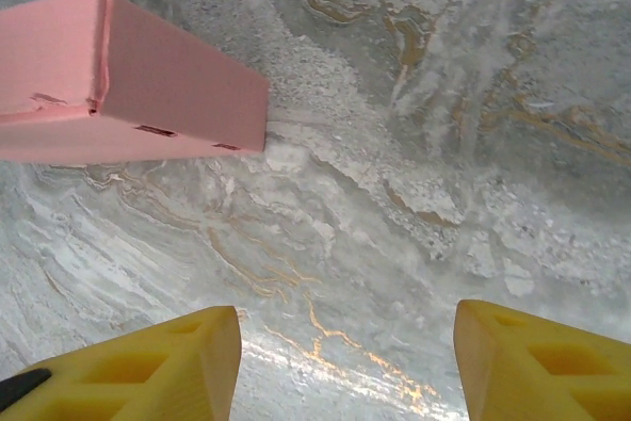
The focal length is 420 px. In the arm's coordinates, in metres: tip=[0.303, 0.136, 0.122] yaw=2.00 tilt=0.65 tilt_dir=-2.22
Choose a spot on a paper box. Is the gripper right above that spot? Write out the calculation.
Paper box: at (128, 80)
Spot straight below the gripper: (424, 267)
Gap right in the image ≈ -0.081 m
Gap up in the image ≈ 0.071 m
Image right, in the arm's axes = (cos(yaw), sin(yaw)) = (cos(2.00), sin(2.00)) = (-0.416, 0.909)
Image up, in the arm's axes = (-sin(yaw), cos(yaw)) = (-0.909, -0.416)
Move = gap right · image right + gap up · image up = -0.081 · (-0.416, 0.909) + 0.071 · (-0.909, -0.416) = (-0.031, -0.103) m
Target = tip + move = (0.303, 0.136) + (-0.031, -0.103) = (0.272, 0.033) m
Distance to move = √((-0.031)² + (-0.103)²) = 0.108 m
Lined up (within 0.02 m)? 0.108 ≥ 0.02, so no
